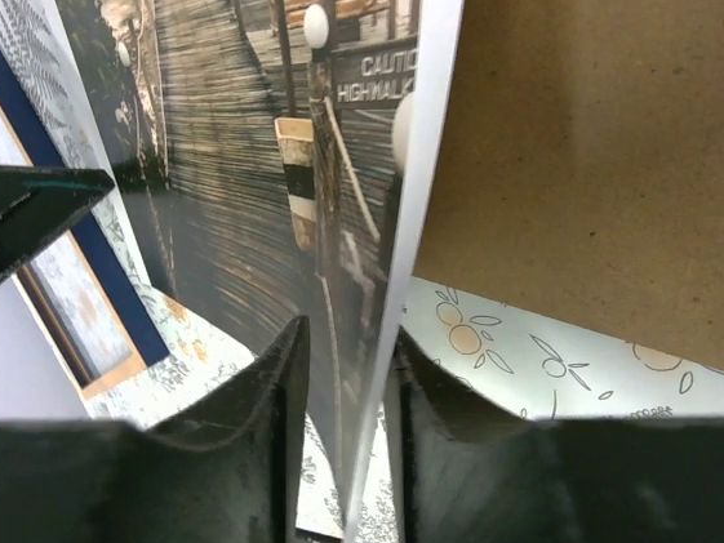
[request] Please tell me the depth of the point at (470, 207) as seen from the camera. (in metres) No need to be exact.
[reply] About 0.14 metres
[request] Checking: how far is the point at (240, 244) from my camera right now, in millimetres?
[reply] About 228 millimetres
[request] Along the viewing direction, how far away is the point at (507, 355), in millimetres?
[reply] About 155 millimetres
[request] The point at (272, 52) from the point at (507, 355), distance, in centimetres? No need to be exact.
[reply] About 12 centimetres
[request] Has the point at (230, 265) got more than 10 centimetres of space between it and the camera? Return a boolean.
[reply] True
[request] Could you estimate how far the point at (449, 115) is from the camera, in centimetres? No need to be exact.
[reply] About 13 centimetres
